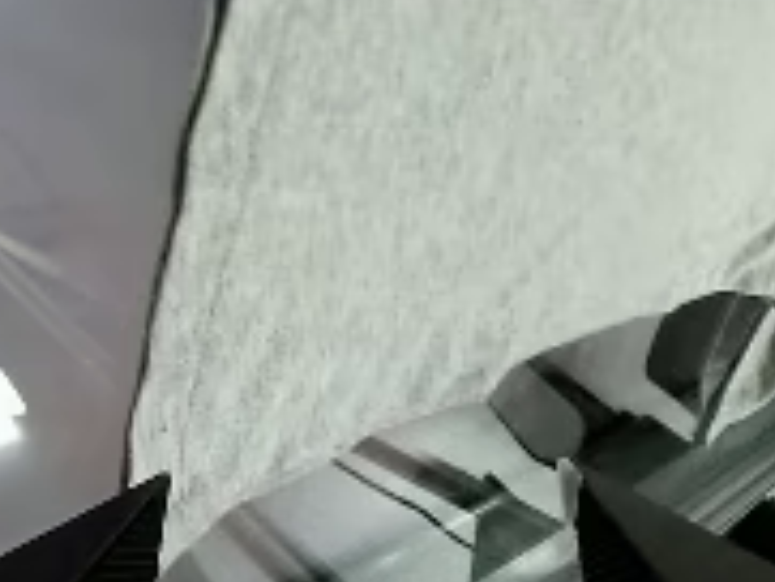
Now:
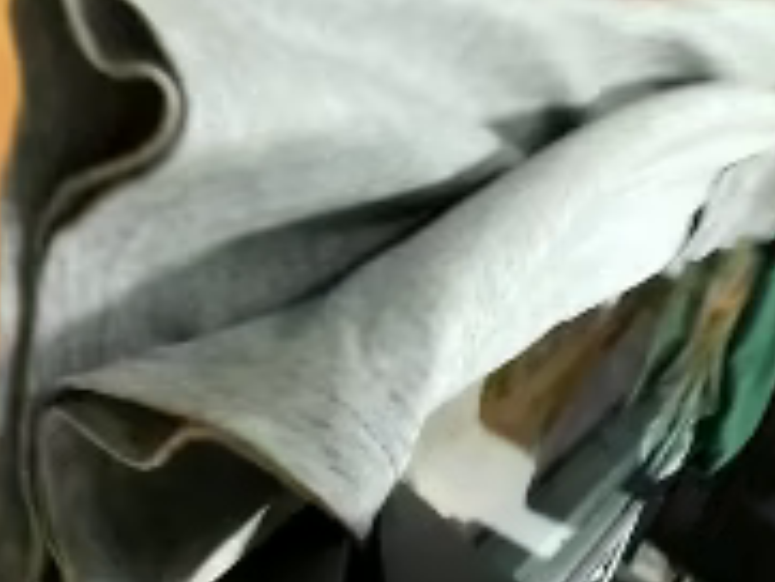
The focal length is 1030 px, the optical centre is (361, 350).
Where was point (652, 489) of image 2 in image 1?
out of view
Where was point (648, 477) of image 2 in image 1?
out of view
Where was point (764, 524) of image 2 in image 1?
out of view
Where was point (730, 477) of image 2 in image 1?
out of view
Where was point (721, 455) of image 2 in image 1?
out of view
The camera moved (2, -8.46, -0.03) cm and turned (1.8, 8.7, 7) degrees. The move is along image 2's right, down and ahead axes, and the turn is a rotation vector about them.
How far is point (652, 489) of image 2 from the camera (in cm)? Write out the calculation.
Match in image 1: out of view, so can't triangulate
Depth by eye ~ 98.5 cm
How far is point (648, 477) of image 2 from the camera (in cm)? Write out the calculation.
Match in image 1: out of view, so can't triangulate
Depth by eye ~ 93.0 cm
